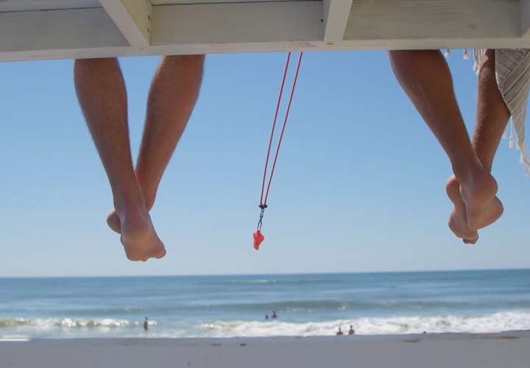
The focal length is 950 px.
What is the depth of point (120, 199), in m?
1.353
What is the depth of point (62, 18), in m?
1.298
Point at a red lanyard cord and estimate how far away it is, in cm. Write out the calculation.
Position in the image: (281, 135)
Edge pixels: (258, 229), (300, 52)
Size in pixels = √((300 − 258)² + (229 − 52)²) = 182 px
Real size ≈ 37.0 cm
Distance = focal length × real size ÷ size in pixels = 950 × 37.0 ÷ 182 = 193.1 cm
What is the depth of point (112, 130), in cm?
138.2
